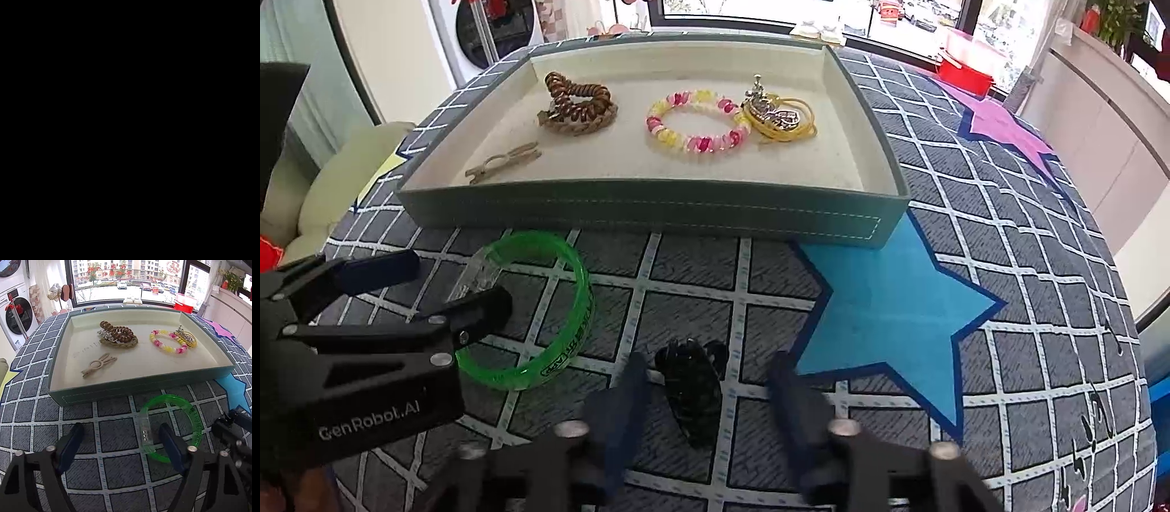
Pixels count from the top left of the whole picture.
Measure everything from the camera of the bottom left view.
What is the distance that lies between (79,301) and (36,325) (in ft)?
2.576

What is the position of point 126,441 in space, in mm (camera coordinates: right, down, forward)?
(1, 55, 110)

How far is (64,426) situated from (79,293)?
6.792 feet

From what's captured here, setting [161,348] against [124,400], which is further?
[161,348]

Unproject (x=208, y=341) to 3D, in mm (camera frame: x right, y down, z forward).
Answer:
(181, -100, 203)

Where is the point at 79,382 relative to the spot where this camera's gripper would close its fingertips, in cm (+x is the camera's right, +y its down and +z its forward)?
(-5.5, -4.7, 1.8)

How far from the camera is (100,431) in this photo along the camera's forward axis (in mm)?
115

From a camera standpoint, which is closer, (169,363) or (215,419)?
(215,419)

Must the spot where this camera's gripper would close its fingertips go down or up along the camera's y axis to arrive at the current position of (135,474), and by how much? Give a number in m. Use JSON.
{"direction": "down", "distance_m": 0.042}

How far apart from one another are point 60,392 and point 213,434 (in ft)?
0.602

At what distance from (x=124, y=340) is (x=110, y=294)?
6.222 ft

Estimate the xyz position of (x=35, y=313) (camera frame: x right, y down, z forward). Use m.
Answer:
(-1.211, -1.020, 1.052)

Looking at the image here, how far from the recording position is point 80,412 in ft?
0.413

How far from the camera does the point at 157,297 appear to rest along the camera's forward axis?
4.964ft

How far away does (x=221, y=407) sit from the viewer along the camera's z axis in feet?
0.444

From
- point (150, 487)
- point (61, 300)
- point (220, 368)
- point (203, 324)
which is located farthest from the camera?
point (61, 300)

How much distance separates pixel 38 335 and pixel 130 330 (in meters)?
0.241

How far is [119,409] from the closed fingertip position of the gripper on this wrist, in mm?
16

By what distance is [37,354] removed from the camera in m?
0.187

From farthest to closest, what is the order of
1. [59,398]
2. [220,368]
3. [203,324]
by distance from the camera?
[203,324]
[220,368]
[59,398]

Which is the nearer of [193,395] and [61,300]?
[193,395]

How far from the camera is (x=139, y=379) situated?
0.113 metres

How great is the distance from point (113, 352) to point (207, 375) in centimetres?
14.5

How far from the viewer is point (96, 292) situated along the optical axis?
141.6cm

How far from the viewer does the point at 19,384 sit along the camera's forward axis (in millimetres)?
145

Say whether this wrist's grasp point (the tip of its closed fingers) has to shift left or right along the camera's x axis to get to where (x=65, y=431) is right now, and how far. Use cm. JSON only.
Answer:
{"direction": "left", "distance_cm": 6.0}

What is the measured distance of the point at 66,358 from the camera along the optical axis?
0.172 m
